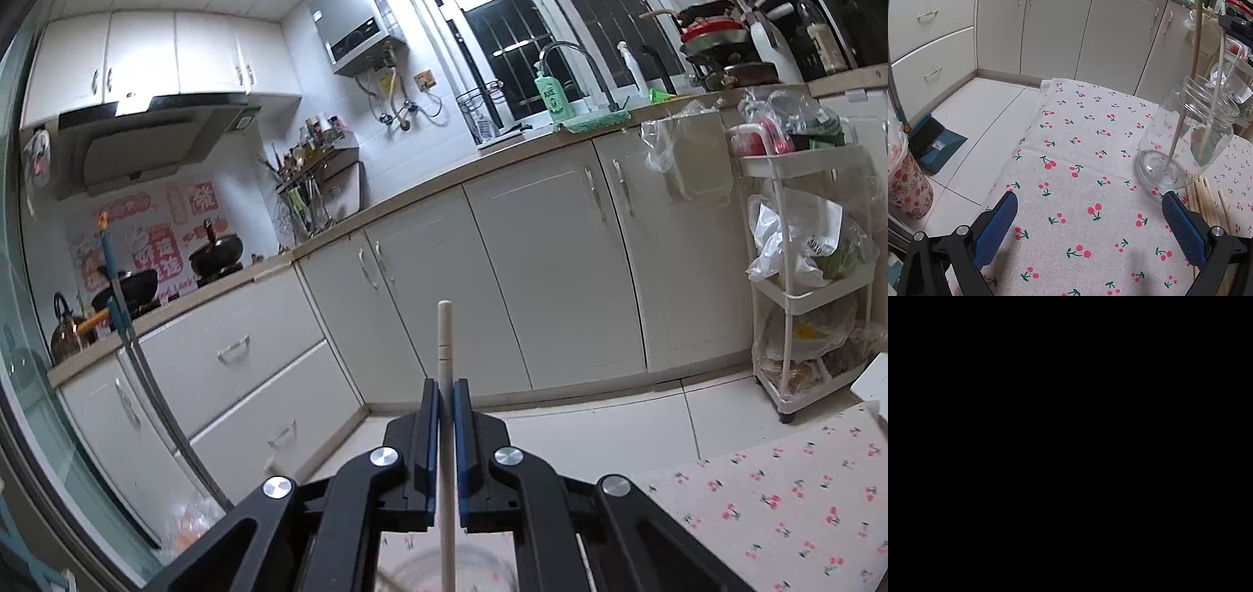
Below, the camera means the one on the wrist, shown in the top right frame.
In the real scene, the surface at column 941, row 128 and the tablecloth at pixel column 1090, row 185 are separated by 72 cm, point to point.
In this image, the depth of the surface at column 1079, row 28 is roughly 84 cm.
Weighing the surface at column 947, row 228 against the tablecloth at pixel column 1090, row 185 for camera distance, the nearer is the tablecloth at pixel column 1090, row 185.
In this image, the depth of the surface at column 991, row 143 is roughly 80 cm.
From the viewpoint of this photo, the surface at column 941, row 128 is 61 cm away.
